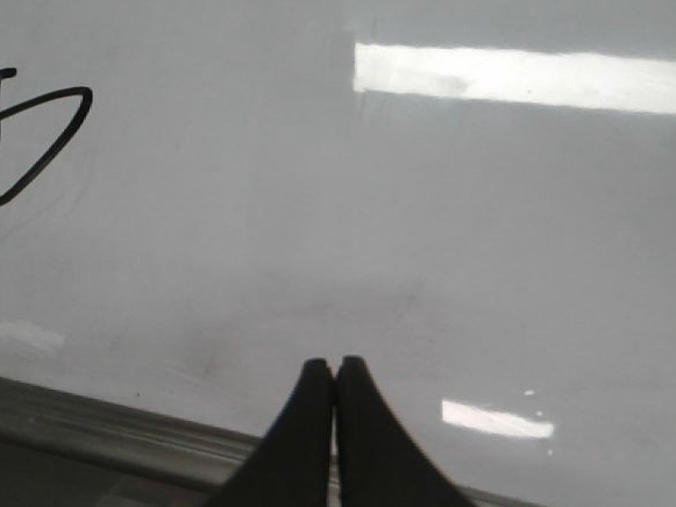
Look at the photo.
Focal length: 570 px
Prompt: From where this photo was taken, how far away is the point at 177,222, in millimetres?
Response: 212

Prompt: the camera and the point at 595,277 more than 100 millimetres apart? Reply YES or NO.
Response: YES

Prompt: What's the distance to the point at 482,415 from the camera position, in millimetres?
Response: 185

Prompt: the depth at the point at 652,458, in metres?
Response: 0.176

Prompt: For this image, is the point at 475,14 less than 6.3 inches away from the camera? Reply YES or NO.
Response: NO

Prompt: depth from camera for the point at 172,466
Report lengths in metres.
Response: 0.190

